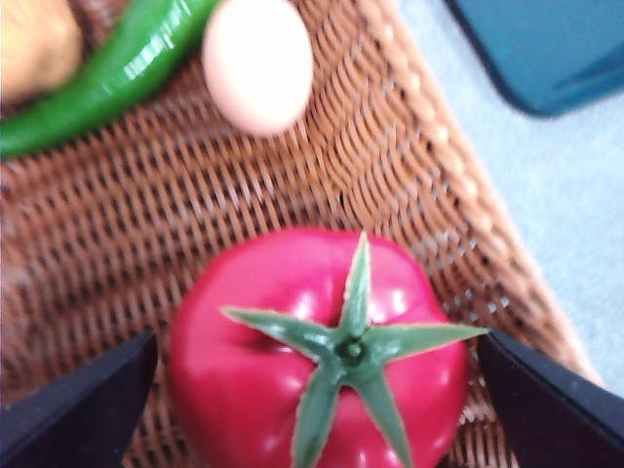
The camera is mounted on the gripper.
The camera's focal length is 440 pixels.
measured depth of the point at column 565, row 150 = 22.1 cm
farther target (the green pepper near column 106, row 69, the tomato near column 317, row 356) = the green pepper
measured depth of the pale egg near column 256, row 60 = 16.5 cm
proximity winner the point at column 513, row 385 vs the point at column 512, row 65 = the point at column 513, row 385
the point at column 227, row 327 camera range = 10.6 cm
